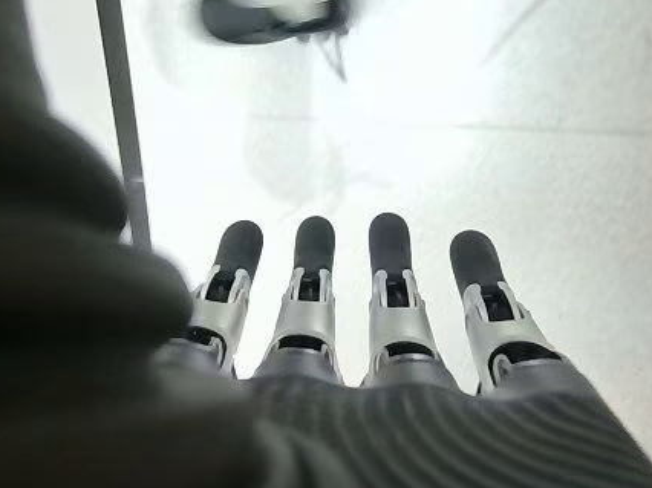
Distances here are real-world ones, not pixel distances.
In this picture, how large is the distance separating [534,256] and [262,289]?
14.75 inches

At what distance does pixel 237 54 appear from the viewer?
21.52 inches

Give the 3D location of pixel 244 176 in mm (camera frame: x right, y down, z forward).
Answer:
(-110, -90, 602)

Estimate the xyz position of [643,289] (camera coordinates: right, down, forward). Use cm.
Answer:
(40.7, 5.9, 59.9)

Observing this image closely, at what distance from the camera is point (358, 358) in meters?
0.700

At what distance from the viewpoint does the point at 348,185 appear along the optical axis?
23.48 inches

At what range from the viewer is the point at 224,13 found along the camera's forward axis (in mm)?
514

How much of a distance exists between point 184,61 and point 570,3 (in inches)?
17.57

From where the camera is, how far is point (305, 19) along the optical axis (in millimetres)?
517

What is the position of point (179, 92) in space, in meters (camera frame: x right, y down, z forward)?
(-0.185, -0.192, 0.566)

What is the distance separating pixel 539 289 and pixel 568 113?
0.228 metres

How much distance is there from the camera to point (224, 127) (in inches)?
22.80

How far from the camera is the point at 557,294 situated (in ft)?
2.024

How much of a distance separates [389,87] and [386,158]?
8.5 cm

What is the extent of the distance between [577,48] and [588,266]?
0.268 meters

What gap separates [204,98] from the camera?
567 millimetres

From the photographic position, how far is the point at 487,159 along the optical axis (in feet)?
1.866

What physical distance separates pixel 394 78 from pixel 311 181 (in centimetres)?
16.2
